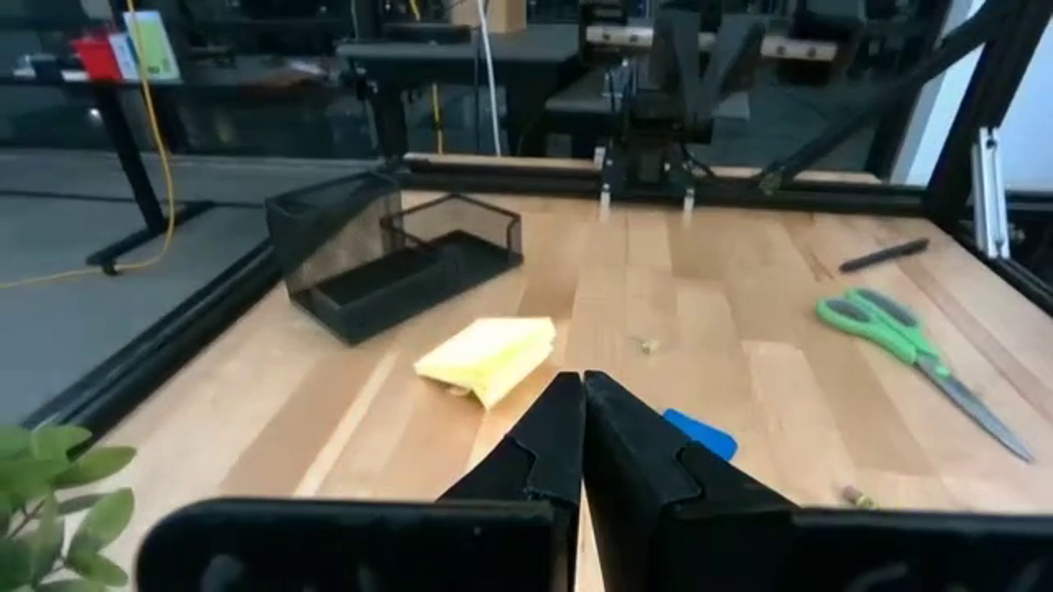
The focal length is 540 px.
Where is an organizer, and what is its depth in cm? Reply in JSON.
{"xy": [379, 260], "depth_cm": 50.0}
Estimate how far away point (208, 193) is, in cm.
309.1
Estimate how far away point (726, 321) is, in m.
0.462
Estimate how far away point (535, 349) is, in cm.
40.6
